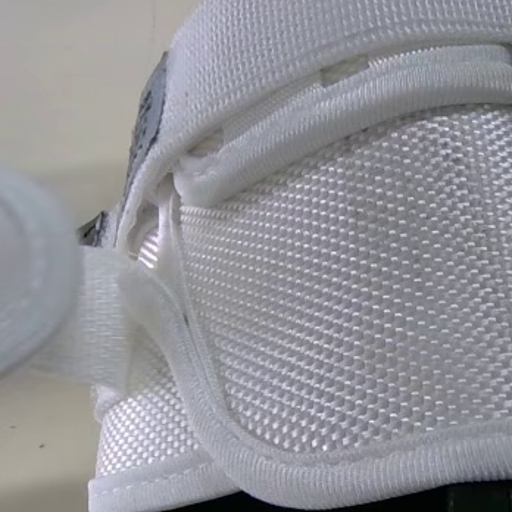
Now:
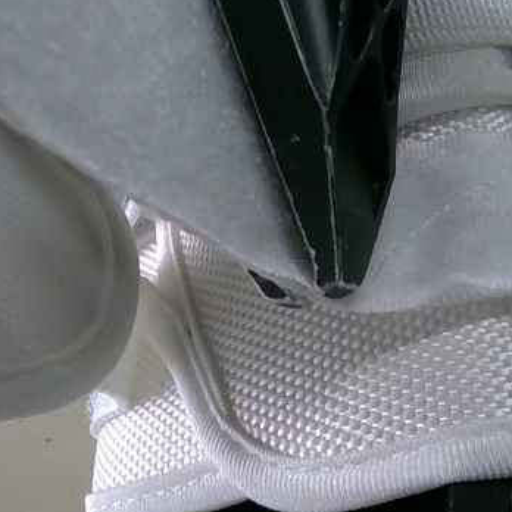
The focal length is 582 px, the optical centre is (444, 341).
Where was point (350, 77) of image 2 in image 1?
moved
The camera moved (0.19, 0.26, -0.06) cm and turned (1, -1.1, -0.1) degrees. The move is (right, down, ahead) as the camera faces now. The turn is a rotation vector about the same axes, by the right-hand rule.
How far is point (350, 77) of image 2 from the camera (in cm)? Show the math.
In image 1: it moved, so can't triangulate
Depth by eye ~ 6.3 cm
